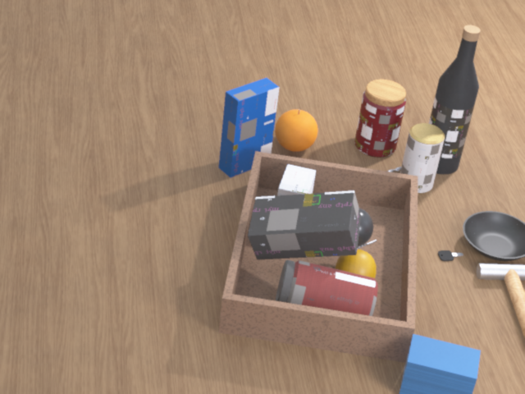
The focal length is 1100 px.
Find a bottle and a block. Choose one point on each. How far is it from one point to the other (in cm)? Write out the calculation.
Bottle: at (456, 102), depth ≈ 203.7 cm
Block: at (439, 368), depth ≈ 162.2 cm
Offset in the image plane ≈ 44.0 cm
Depth offset = 203.7 - 162.2 = 41.5 cm
Distance = sqrt(offset in the image plane^2 + depth offset^2) = sqrt(44.0^2 + 41.5^2) = 60.5 cm
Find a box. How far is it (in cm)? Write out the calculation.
Location: (305, 226)
Edge pixels: (249, 229), (359, 222)
Apparent size = sqrt((359 - 249)^2 + (229 - 222)^2) = 110 px
Physical size ≈ 18.1 cm
Depth = focal length * physical size / apparent size = 1100 * 18.1 / 110 = 181.0 cm
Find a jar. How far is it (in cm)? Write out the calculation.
Location: (326, 288)
Edge pixels: (279, 279), (376, 295)
Apparent size = sqrt((376 - 279)^2 + (295 - 279)^2) = 98 px
Physical size ≈ 15.5 cm
Depth = focal length * physical size / apparent size = 1100 * 15.5 / 98 = 174.0 cm
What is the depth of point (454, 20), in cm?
264.6
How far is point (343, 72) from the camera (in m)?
2.405
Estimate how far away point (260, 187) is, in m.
2.043
